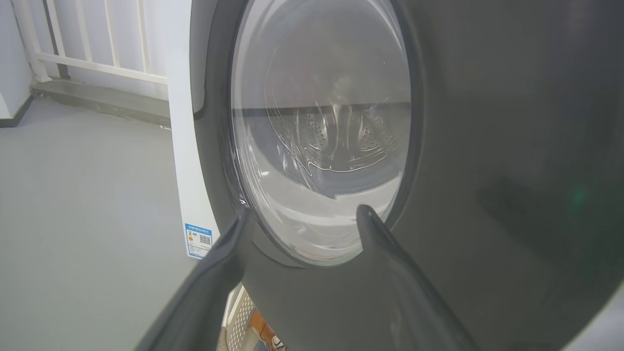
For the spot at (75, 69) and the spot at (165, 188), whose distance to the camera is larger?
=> the spot at (75, 69)
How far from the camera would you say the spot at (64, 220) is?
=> 64.4 centimeters
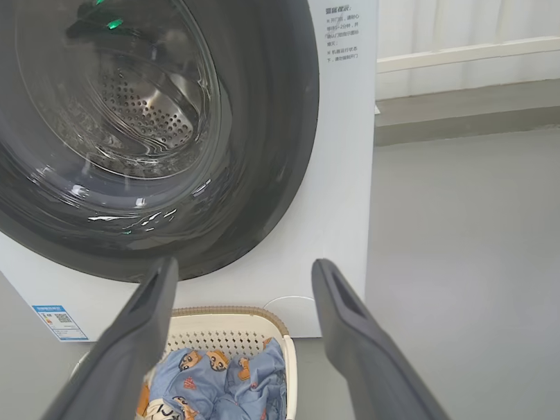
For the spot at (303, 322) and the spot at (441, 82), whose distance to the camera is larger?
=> the spot at (441, 82)
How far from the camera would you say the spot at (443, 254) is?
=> 75.0 centimeters
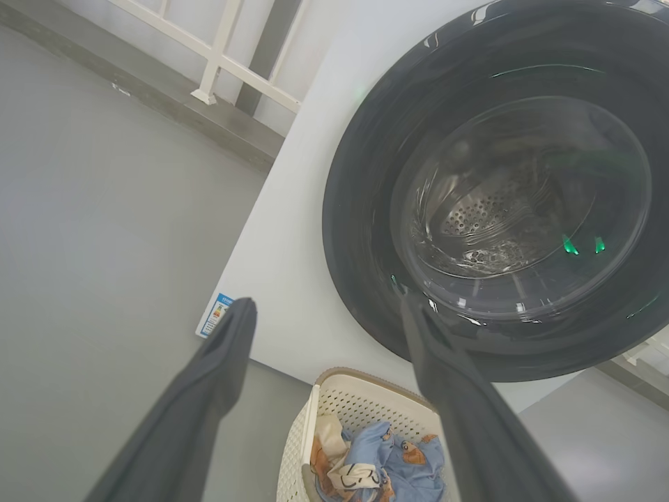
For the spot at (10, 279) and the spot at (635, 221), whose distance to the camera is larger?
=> the spot at (10, 279)
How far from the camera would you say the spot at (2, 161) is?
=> 65.0 centimeters
